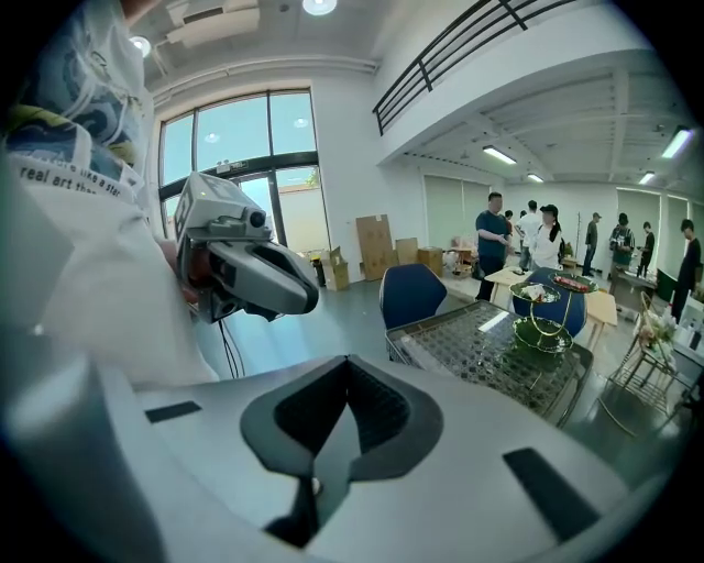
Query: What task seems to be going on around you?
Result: Someone in an apron seems to be holding up a gripper device near a glass-topped table, but no object is being grasped yet.
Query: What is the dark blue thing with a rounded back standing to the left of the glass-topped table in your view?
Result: It is a chair.
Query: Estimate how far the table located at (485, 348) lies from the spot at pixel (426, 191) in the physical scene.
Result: 4.22 m
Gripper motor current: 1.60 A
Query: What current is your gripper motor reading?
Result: 1.60 A
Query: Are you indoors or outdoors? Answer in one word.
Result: Indoors
